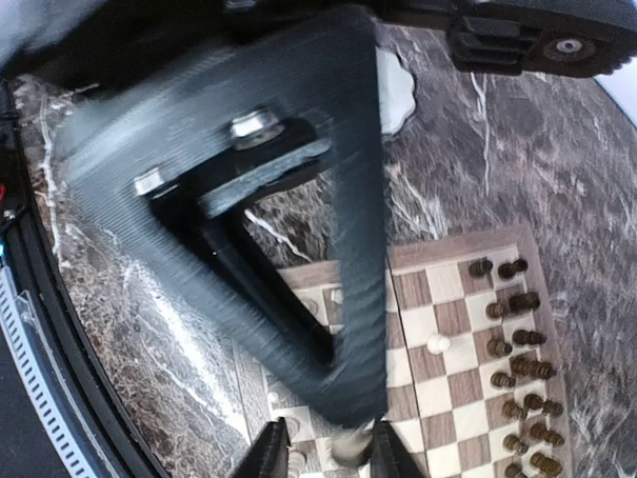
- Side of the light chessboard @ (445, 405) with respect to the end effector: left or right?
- right
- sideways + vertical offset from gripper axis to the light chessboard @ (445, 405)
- right 98 mm, then down 145 mm
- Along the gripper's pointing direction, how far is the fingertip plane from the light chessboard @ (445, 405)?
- 129 mm
